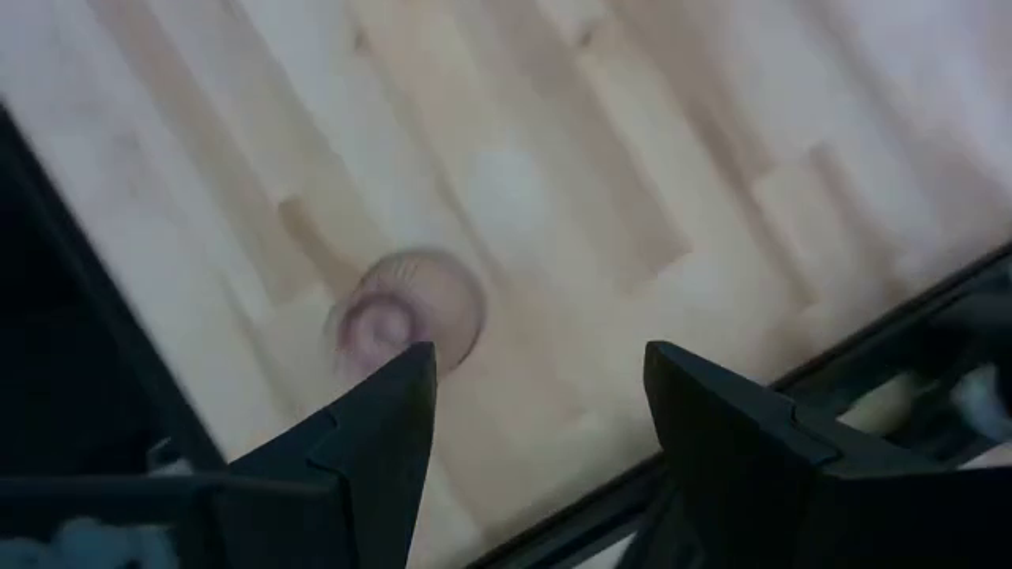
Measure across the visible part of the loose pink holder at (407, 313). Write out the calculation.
Physical span: about 8.5 cm
Edge pixels: (327, 325), (484, 305)
Span in pixels = sqrt((484 - 327)^2 + (325 - 305)^2) = 158 px
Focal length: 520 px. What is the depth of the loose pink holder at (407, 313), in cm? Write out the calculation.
Distance = focal length * physical span / span in pixels = 520 * 8.5 / 158 = 28.0 cm
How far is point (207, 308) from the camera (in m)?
0.278
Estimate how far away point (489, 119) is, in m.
0.270
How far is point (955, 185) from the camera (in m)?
0.260
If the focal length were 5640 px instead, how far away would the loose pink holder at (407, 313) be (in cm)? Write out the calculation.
Distance = focal length * physical span / span in pixels = 5640 * 8.5 / 158 = 303.4 cm
